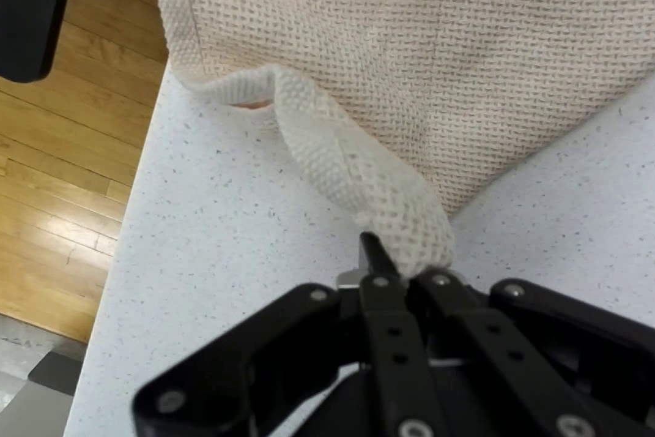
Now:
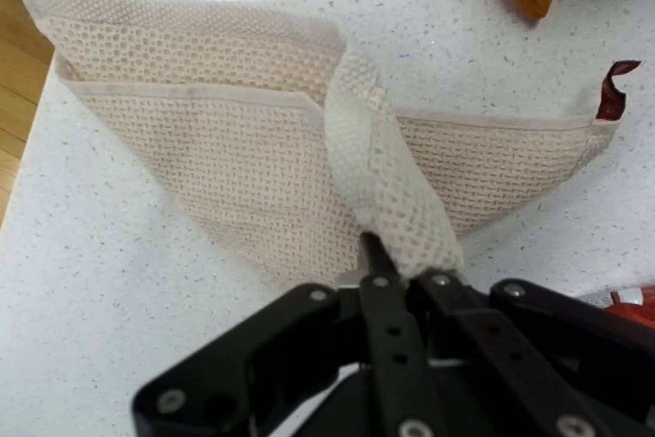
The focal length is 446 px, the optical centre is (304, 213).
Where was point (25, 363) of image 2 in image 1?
[170, 303]
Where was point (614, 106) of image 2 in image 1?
out of view
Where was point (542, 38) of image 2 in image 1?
out of view
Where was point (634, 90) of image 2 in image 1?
out of view
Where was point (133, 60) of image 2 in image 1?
out of view
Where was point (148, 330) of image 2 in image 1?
[308, 241]
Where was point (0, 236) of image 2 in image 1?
[145, 151]
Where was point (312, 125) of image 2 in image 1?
out of view
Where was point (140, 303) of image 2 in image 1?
[300, 209]
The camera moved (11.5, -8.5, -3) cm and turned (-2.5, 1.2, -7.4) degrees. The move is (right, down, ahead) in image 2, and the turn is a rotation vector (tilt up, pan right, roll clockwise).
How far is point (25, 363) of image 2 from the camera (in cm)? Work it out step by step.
In image 1: (170, 303)
Lens distortion: small
With the camera's turn undone = (170, 303) rotated by (2.5, -1.2, 7.4) degrees = (151, 265)
Shift in x = 151 - 25 = 126 px
Pixels from centre = 151 - 304 = -153 px
Depth = (focal length · move right - pixels from centre · move ahead) / shift = (446 · 11.5 - (-153) · (-3)) / 126 = (5129 - 459) / 126 = 4670 / 126 = 37.1 cm
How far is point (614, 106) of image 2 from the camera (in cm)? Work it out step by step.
In image 1: out of view, so can't triangulate
Depth by eye ≈ 22.9 cm
